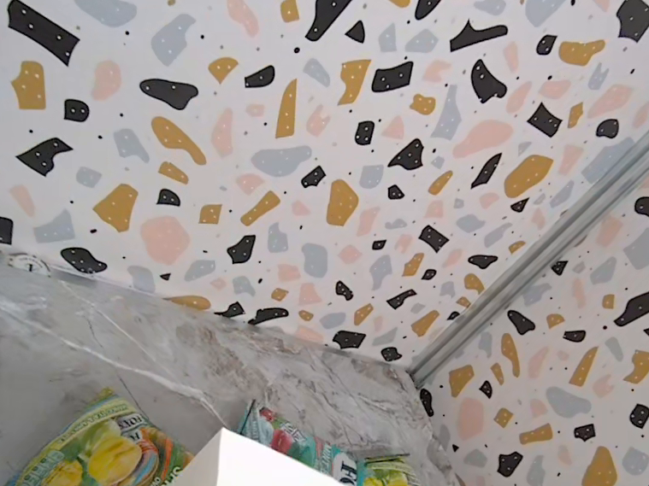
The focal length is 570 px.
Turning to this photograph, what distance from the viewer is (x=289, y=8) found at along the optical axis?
1.795 feet

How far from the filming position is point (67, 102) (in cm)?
53.0

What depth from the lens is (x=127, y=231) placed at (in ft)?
2.061

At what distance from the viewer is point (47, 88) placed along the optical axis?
51.8 cm

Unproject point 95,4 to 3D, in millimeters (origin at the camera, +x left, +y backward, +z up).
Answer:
(182, -493, 171)

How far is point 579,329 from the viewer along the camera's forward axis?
0.802 m

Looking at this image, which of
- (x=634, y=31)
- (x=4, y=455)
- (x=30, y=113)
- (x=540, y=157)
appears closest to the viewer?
(x=4, y=455)

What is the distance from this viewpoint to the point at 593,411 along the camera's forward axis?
0.750m

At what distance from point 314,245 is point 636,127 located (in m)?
0.440

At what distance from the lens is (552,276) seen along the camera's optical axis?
0.853m

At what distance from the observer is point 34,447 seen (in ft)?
1.427

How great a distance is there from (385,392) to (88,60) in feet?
1.800

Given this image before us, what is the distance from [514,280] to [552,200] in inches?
4.90

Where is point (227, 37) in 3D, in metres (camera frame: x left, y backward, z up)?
(0.086, -0.544, 0.163)

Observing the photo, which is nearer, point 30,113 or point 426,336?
point 30,113

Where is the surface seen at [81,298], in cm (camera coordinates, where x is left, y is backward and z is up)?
(25.0, -58.5, -5.7)

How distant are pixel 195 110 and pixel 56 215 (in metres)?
0.174

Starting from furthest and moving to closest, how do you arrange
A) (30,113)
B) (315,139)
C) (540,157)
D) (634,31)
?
(540,157) → (634,31) → (315,139) → (30,113)

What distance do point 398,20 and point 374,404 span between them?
45.1 cm

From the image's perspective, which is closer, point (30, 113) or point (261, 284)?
point (30, 113)

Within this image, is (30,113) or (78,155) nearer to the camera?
(30,113)

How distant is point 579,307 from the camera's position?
2.665 ft

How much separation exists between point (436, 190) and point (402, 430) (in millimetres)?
312
